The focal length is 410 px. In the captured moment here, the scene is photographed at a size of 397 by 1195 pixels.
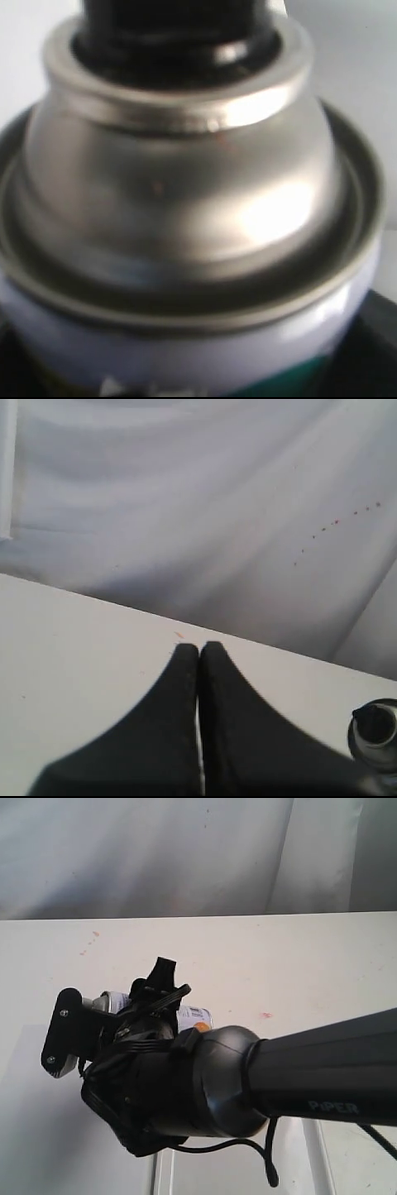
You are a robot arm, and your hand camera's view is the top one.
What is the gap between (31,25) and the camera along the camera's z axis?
8.20 inches

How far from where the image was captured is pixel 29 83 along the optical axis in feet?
0.671

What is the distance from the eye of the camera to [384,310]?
0.261 ft

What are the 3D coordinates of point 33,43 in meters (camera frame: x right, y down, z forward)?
(-0.087, -0.081, 0.208)

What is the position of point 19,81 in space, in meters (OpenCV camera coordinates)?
(-0.090, -0.059, 0.200)

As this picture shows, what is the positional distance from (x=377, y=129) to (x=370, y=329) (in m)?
0.574

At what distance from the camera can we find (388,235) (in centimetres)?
64.5

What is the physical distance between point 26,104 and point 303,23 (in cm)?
48.5

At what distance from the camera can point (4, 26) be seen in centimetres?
19.6

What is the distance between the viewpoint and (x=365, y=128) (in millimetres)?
595

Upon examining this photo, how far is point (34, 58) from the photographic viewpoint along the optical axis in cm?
20.8

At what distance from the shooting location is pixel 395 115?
0.571m

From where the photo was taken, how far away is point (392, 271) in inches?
25.15

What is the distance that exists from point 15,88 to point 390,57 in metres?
0.506

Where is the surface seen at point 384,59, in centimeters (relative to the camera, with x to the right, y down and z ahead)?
(24.5, -18.4, 55.2)
